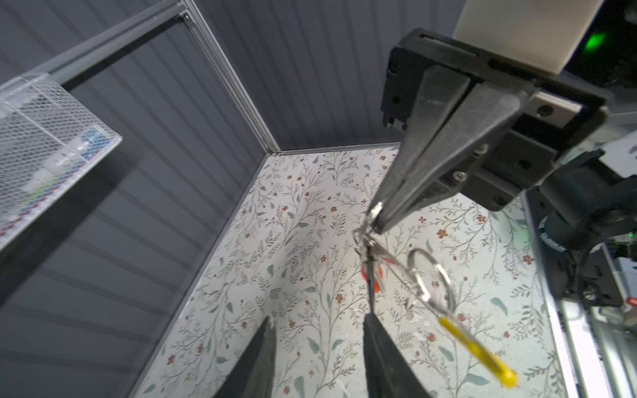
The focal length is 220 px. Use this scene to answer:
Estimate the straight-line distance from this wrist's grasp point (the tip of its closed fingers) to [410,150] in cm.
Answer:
8.5

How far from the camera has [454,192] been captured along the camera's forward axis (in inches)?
5.63

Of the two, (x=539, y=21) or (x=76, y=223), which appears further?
(x=76, y=223)

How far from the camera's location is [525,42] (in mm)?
106

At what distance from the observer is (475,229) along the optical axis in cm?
42.9

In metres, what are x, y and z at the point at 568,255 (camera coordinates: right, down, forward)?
(0.390, 0.082, 0.347)

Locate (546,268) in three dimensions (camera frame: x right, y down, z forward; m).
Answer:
(0.357, 0.101, 0.349)

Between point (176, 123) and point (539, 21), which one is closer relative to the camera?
point (539, 21)

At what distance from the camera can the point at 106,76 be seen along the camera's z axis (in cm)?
44.8

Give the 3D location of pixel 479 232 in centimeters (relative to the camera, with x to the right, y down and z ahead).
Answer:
(30.5, 5.8, 42.3)

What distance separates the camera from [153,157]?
1.736ft

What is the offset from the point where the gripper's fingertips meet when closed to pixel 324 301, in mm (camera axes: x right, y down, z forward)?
(12, 141, 356)

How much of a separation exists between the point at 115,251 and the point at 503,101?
65.0 cm

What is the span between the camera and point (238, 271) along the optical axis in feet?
1.875

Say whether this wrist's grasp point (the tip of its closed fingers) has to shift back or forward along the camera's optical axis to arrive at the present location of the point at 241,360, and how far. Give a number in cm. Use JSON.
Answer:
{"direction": "back", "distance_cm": 2.5}

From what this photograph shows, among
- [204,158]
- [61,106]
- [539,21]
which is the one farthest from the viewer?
[204,158]

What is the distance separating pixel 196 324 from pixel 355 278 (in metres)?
0.387

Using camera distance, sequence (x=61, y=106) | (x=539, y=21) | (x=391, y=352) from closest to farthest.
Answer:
(x=391, y=352), (x=539, y=21), (x=61, y=106)

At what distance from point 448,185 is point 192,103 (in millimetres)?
679

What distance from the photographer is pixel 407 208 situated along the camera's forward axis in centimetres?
11.1

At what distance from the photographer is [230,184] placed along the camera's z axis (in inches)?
28.93

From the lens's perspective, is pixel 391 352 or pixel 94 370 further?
pixel 94 370

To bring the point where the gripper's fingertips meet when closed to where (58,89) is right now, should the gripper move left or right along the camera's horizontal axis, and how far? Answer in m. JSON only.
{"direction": "left", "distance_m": 0.368}

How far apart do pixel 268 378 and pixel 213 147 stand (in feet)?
2.287

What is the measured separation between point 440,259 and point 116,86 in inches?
28.61

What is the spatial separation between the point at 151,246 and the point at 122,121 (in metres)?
0.269

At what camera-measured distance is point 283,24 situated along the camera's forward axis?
0.546m
